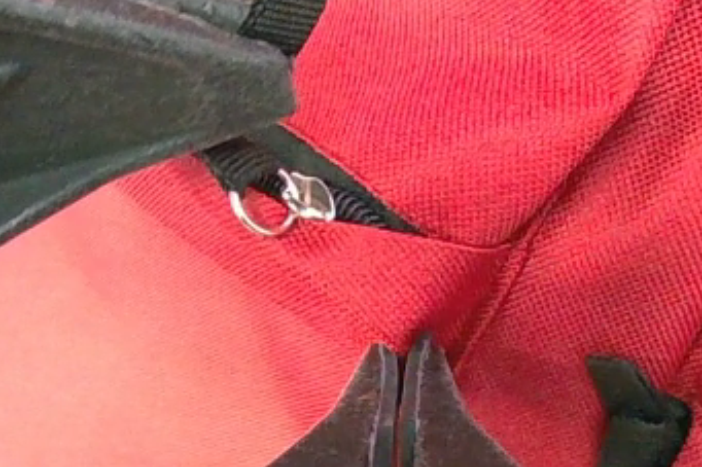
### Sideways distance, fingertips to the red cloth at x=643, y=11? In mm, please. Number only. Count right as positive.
37

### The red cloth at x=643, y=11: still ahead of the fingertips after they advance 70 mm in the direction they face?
no

